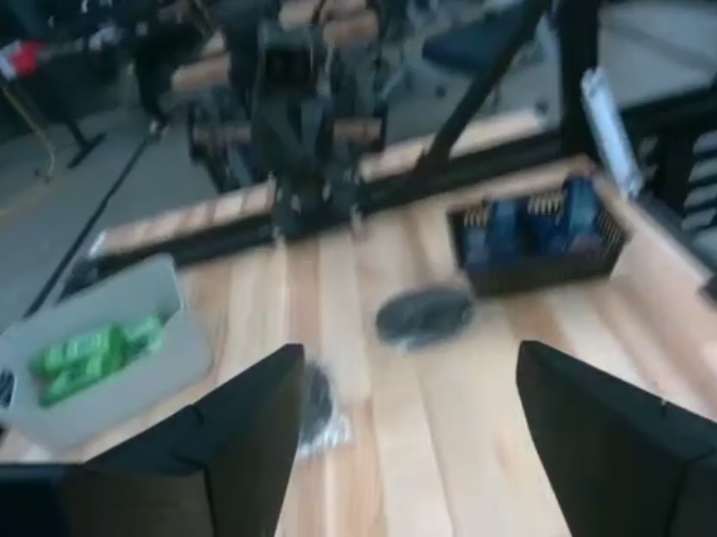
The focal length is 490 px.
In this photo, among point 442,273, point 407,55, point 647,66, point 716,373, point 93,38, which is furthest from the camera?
point 93,38

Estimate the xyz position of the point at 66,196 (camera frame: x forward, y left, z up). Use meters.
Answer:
(3.531, 2.101, 0.521)

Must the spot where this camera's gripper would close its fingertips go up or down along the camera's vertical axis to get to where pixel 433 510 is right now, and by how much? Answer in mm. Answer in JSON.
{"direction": "down", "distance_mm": 150}

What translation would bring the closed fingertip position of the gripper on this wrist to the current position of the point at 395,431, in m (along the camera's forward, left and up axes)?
(0.283, -0.016, -0.113)

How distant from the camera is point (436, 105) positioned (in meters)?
2.90

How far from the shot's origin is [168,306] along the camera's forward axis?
0.57 metres

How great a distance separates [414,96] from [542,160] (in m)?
2.67

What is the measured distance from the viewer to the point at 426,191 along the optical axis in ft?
2.15

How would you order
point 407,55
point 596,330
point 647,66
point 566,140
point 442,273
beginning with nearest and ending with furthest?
1. point 596,330
2. point 442,273
3. point 566,140
4. point 647,66
5. point 407,55

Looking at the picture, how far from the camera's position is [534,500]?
32.0 cm

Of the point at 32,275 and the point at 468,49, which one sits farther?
the point at 32,275

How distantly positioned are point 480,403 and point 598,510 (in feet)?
1.08

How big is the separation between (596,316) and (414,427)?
0.625ft

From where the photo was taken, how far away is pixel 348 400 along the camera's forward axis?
16.94 inches

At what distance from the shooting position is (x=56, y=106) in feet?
12.57

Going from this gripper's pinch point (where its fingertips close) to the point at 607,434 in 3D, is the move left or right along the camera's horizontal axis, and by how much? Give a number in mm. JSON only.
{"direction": "right", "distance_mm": 25}

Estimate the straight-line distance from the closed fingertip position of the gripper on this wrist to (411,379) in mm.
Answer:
331

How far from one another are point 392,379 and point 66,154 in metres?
4.49

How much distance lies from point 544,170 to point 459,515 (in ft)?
1.52

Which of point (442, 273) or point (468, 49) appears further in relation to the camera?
point (468, 49)

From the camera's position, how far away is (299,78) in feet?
1.45

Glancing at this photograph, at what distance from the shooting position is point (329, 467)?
383 mm

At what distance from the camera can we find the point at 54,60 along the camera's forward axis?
3573 millimetres

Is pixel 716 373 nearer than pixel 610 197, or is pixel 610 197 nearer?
pixel 716 373

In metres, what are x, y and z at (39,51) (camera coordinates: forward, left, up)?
(3.517, 2.281, 1.556)

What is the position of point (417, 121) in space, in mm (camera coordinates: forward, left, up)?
(2773, -340, 843)

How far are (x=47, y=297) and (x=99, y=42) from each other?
2.06 m
